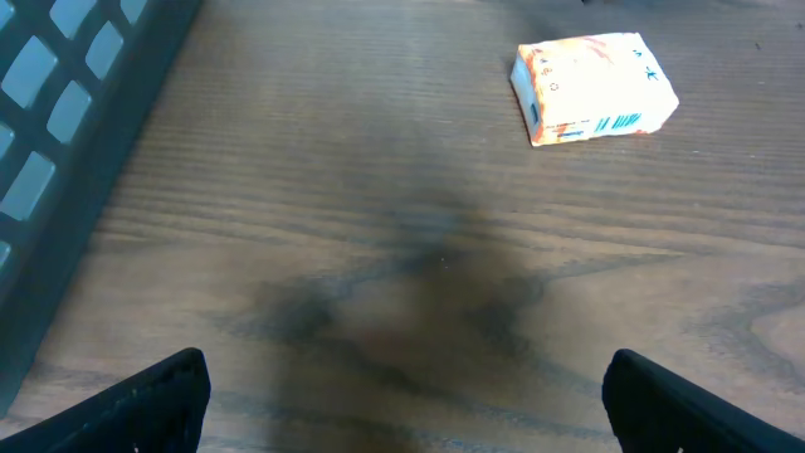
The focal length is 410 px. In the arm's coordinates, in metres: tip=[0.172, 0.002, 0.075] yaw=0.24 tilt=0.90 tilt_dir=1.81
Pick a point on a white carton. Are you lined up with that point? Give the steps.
White carton: pixel (594, 89)
Where the gripper would land, going straight down: (401, 393)
Error right in the picture ≈ 0.097 m
Error up in the picture ≈ 0.142 m
Picture right, in the arm's axes = (cos(yaw), sin(yaw)) = (cos(0.24), sin(0.24)) = (0.971, 0.238)
Picture up, in the arm's axes = (-sin(yaw), cos(yaw)) = (-0.238, 0.971)
Move = error right · picture right + error up · picture up = 0.097 · (0.971, 0.238) + 0.142 · (-0.238, 0.971) = (0.060, 0.161) m
Goal = tip + move = (0.172, 0.002) + (0.060, 0.161) = (0.232, 0.163) m
Distance to move = √(0.060² + 0.161²) = 0.172 m
Lined up (within 0.02 m)? 0.172 ≥ 0.02, so no
